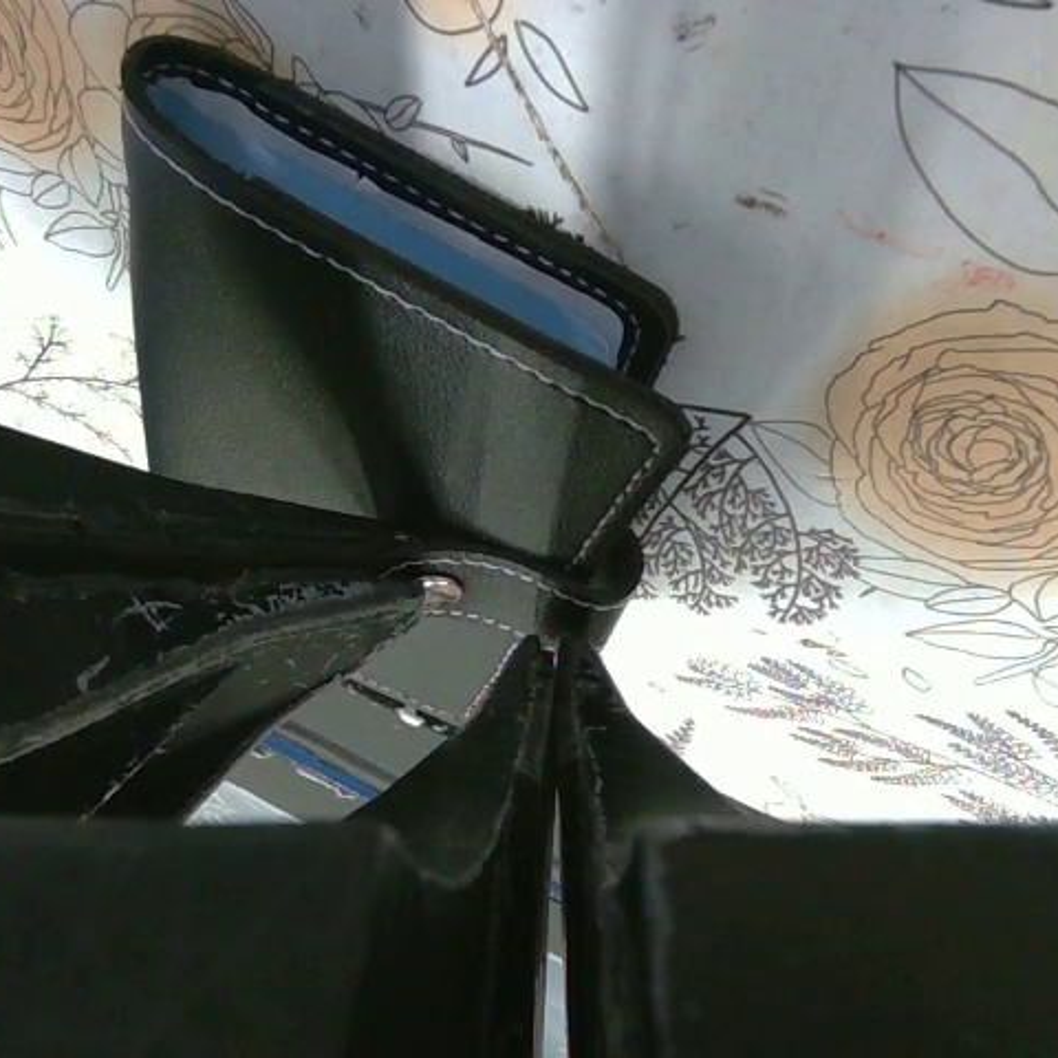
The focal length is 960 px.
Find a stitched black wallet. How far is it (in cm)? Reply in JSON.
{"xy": [400, 347], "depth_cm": 11.7}
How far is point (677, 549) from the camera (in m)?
0.145
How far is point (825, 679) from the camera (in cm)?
15.3
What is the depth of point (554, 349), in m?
0.111
